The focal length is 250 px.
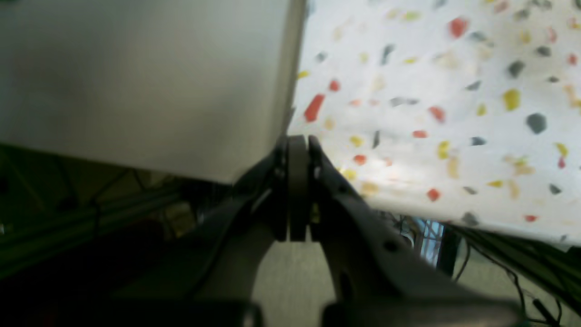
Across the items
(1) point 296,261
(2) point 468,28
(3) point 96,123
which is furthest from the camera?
(1) point 296,261

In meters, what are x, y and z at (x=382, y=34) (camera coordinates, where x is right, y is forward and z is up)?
(0.060, 0.170, 0.091)

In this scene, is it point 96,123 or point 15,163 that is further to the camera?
point 15,163

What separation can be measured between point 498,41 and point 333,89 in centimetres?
11.5

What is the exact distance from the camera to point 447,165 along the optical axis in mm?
171

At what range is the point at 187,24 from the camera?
0.603 feet

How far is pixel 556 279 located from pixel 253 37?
1.954 ft

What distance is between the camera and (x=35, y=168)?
102.9 centimetres

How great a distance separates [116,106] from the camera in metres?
0.192

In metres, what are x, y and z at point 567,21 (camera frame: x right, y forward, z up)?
(0.182, 0.159, 0.097)

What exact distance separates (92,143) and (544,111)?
33.3 cm

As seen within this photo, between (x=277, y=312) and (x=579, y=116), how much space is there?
3.583ft

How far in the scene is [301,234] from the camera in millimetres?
99

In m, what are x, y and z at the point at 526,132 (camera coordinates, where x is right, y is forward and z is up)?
(0.159, 0.167, 0.023)

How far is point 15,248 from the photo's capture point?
317mm

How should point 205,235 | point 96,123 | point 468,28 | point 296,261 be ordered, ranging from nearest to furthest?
1. point 205,235
2. point 468,28
3. point 96,123
4. point 296,261

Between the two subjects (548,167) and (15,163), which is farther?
(15,163)

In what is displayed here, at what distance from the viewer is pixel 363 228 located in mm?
68

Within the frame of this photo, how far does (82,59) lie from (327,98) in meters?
0.196

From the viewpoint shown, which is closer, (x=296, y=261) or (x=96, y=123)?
(x=96, y=123)

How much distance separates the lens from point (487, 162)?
0.169m

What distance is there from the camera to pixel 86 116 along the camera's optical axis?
195 mm

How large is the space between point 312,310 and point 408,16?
3.520 feet
